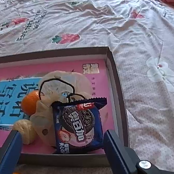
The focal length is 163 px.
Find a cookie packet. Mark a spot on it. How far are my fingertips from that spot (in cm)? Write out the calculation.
Where the fingertips would meet: pixel (65, 135), depth ≈ 12.9 cm
Cookie packet: pixel (79, 127), depth ≈ 17.5 cm
Ahead = object depth − fingertip depth = 17.5 − 12.9 = 4.6 cm
Right of the fingertips ≈ 1.6 cm
Down from the fingertips ≈ 0.4 cm
Total distance = √(ahead² + right² + down²) = √(4.6² + 1.6² + 0.4²) = 4.9 cm
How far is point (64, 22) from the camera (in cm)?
50.8
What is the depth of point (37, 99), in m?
0.225
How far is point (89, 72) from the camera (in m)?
0.304
